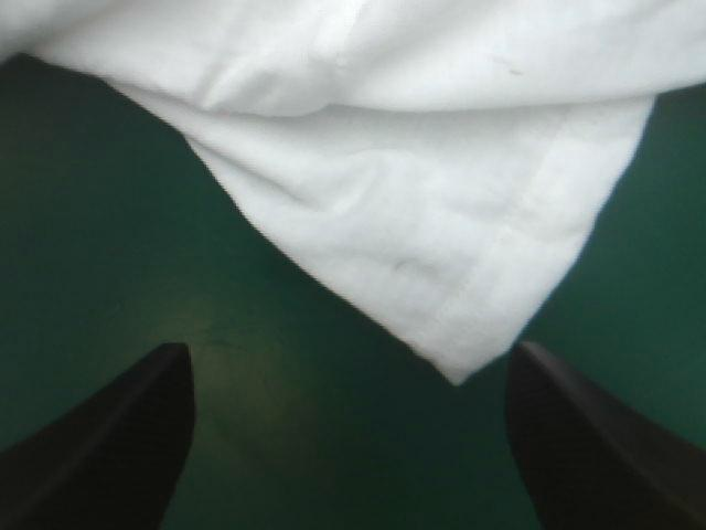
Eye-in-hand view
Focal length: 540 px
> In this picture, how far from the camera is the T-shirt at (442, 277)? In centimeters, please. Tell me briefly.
The camera sees the T-shirt at (442, 277) at a depth of 14.3 centimeters.
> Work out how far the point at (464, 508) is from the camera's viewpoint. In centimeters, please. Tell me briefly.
The camera sees the point at (464, 508) at a depth of 16.6 centimeters.
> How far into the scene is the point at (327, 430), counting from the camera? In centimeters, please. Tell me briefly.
The point at (327, 430) lies at roughly 16.4 centimeters from the camera.
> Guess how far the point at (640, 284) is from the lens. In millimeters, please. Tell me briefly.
The point at (640, 284) has a depth from the camera of 153 millimeters.
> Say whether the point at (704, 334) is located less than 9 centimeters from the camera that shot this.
nope
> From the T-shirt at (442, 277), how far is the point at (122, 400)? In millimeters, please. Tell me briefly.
From the T-shirt at (442, 277) to the point at (122, 400) it is 82 millimeters.
